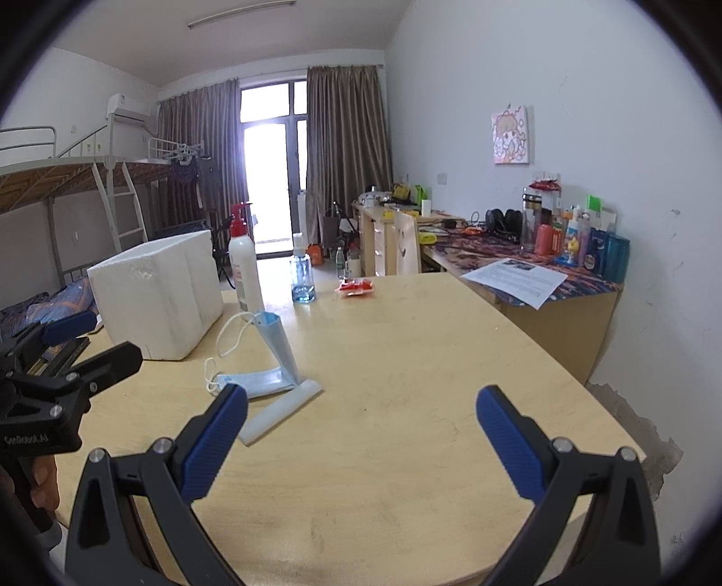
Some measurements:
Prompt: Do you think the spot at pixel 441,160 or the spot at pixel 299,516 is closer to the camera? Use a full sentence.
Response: Comparing the spot at pixel 441,160 and the spot at pixel 299,516, the smaller distance from the camera belongs to the spot at pixel 299,516.

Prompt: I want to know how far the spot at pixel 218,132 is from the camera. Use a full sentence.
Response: The distance from the camera to the spot at pixel 218,132 is 2.79 m.

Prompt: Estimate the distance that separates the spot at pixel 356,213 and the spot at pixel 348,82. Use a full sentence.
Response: The straight-line distance between the spot at pixel 356,213 and the spot at pixel 348,82 is 1.92 m.

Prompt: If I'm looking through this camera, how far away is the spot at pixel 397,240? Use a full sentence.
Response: Along the camera's viewing axis, the spot at pixel 397,240 is 1.20 m out.

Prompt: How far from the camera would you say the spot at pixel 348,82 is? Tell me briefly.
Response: The spot at pixel 348,82 sits 2.78 m from the camera.

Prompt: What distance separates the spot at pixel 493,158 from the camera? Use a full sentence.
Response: The spot at pixel 493,158 has a depth from the camera of 1.23 m.

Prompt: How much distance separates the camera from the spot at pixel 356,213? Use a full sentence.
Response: The camera depth at the spot at pixel 356,213 is 3.25 m.

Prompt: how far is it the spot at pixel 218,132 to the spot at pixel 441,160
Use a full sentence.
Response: The segment joining the spot at pixel 218,132 and the spot at pixel 441,160 has a length of 2.95 m.

